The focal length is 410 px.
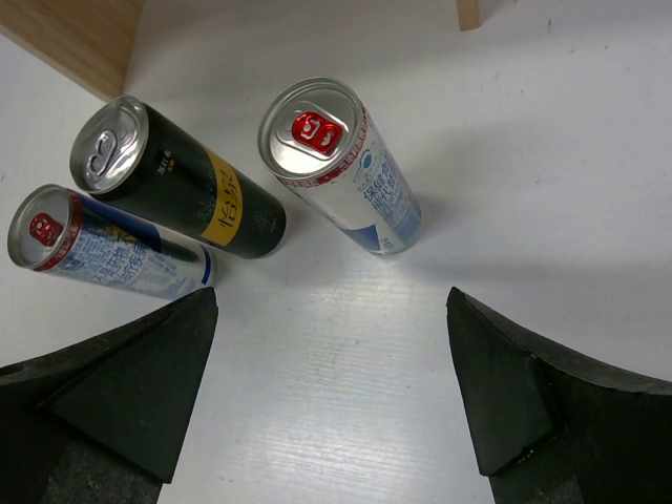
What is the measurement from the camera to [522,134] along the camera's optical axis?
11.17 inches

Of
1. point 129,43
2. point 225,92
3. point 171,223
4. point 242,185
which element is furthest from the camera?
point 129,43

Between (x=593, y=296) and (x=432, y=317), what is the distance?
0.097 meters

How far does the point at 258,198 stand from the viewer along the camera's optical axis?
296mm

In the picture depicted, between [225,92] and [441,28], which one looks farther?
[225,92]

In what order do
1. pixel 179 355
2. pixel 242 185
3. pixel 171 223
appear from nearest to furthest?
1. pixel 179 355
2. pixel 171 223
3. pixel 242 185

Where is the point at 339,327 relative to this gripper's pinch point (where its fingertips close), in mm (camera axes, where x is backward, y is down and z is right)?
(-147, 37, 2)

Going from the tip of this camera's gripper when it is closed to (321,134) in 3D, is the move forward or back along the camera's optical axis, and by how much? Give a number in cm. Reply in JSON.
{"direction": "forward", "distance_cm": 3.3}

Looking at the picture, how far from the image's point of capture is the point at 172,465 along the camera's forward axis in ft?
0.376

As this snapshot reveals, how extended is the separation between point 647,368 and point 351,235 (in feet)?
0.593

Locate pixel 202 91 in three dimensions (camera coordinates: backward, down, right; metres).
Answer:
(-0.412, -0.159, -0.143)

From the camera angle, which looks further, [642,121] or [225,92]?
[225,92]

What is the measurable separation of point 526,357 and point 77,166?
236 millimetres

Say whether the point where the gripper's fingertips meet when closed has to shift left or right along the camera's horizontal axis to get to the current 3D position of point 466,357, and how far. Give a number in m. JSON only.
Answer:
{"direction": "right", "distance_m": 0.042}

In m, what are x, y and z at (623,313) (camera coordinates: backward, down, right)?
(-0.235, 0.037, 0.160)

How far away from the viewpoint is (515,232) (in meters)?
0.269

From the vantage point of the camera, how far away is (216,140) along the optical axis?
1.272ft

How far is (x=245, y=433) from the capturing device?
30.2 cm

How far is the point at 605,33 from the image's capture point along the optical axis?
0.281 meters

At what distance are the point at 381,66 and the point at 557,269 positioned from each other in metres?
0.211

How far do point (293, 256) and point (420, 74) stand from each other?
0.578ft

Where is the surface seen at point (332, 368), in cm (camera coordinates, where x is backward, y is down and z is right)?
(-29.1, 8.3, -0.9)

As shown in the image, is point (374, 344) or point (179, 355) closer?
point (179, 355)

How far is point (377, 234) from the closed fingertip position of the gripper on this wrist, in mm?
108

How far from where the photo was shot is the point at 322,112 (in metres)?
0.185

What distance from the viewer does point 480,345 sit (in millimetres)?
112

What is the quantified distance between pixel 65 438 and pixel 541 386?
3.39 inches
